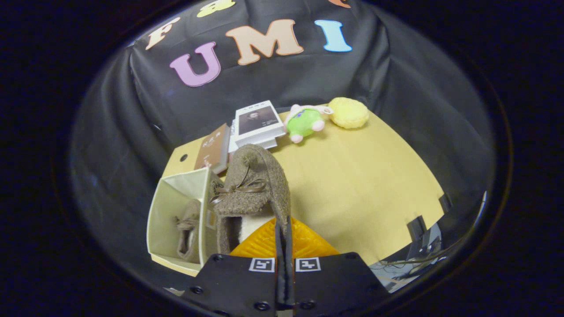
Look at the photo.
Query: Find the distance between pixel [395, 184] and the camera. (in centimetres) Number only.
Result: 33.6
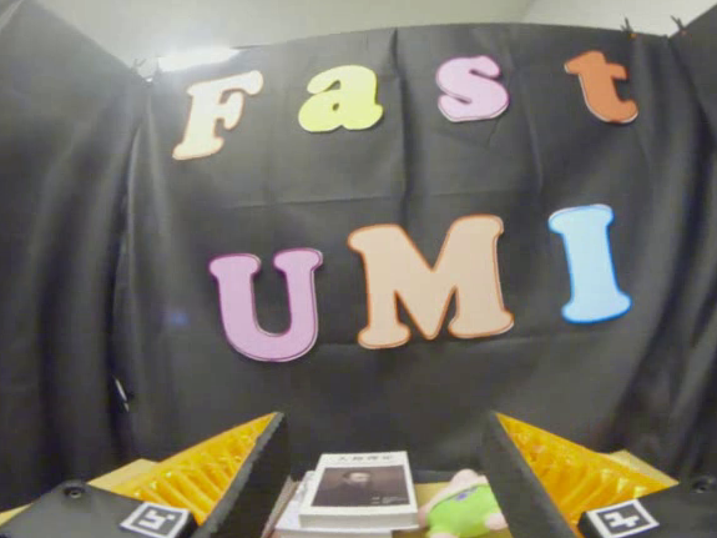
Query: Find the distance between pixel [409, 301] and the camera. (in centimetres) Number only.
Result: 95.5
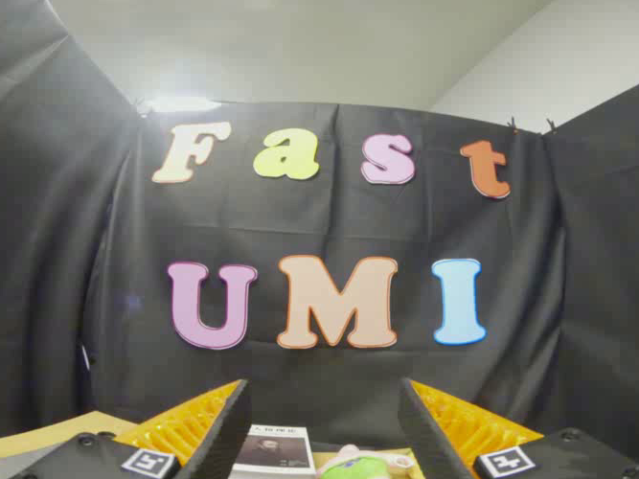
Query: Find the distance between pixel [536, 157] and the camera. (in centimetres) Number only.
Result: 109.8
